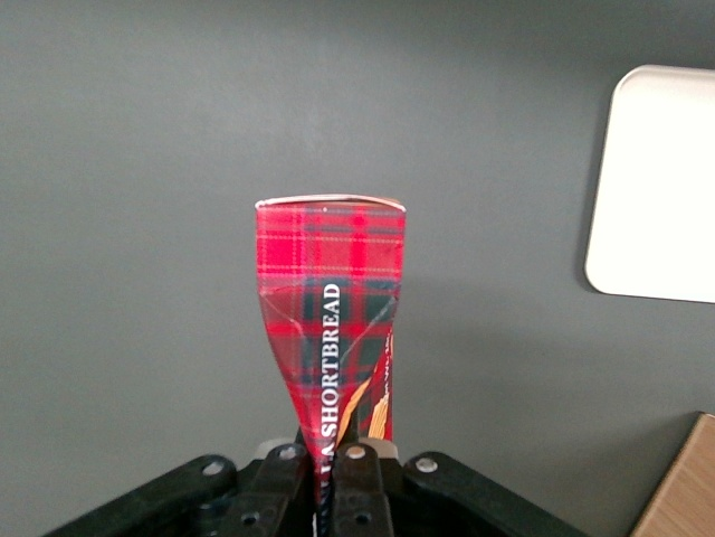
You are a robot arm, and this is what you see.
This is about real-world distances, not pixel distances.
Question: How far does the spot at (546, 109) sit from the spot at (198, 452)? Use a full sentence.
Answer: The spot at (198, 452) and the spot at (546, 109) are 621 mm apart.

Question: I want to know how far the spot at (308, 195) is from the camera. Use a full sentence.
Answer: The estimated depth of the spot at (308, 195) from the camera is 526 mm.

Question: What distance separates the spot at (520, 169) from the spot at (615, 338)? Use a full sentence.
Answer: The straight-line distance between the spot at (520, 169) and the spot at (615, 338) is 249 mm.

